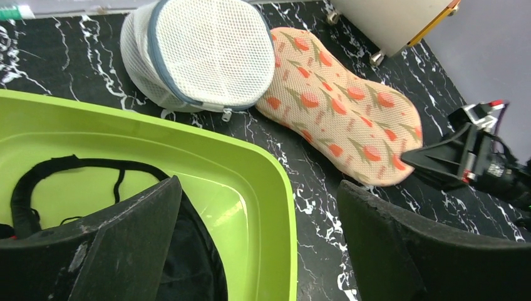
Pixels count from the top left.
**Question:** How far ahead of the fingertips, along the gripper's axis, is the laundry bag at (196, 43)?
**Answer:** 9 in from the fingertips.

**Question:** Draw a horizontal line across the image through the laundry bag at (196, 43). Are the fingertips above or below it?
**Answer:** In the image, the fingertips are below the laundry bag at (196, 43).

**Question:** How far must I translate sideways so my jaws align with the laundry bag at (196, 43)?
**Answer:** 3 in to the left or so.

